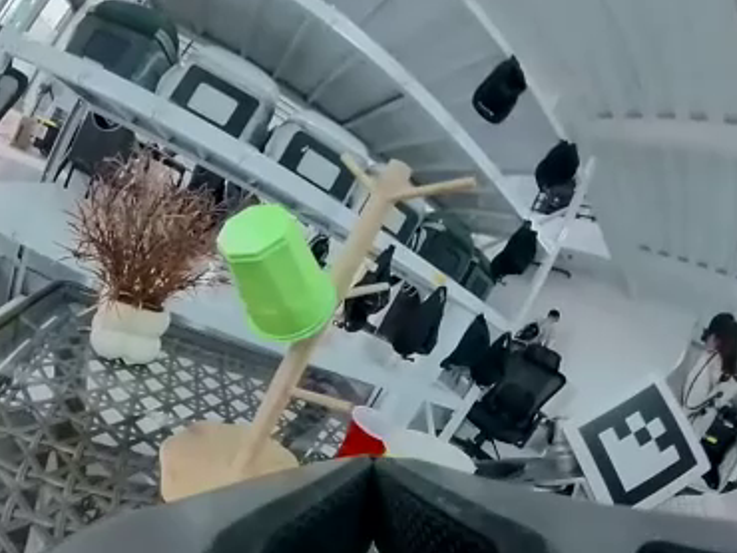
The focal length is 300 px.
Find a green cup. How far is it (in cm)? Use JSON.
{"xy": [285, 291], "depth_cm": 18.3}
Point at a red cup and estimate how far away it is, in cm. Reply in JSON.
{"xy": [365, 436], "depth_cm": 36.0}
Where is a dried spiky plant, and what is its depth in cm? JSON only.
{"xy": [148, 235], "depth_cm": 26.8}
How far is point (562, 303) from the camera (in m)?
4.11
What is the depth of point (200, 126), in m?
0.54
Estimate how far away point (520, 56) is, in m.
1.40
